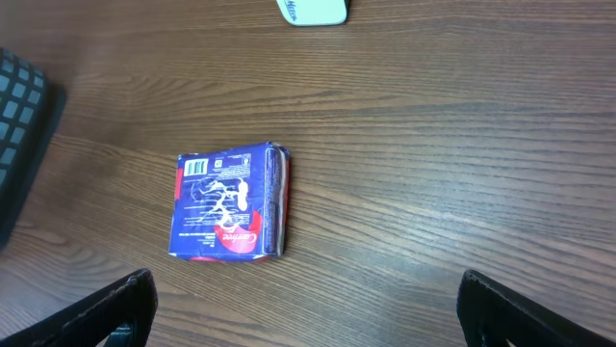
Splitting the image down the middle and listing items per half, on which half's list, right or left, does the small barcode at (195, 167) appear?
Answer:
left
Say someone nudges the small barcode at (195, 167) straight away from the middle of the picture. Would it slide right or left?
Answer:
left
